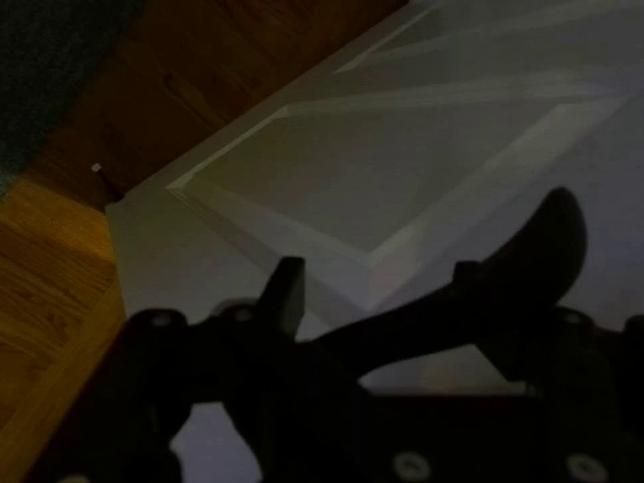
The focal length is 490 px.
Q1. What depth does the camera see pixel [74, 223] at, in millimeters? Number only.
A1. 944

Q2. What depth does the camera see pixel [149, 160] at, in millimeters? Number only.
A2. 985

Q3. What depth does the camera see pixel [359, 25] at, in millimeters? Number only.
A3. 1128

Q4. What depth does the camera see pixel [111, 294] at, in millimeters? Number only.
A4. 1001

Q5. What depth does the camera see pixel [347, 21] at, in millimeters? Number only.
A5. 1114

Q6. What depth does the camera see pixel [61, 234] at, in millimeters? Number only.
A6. 937

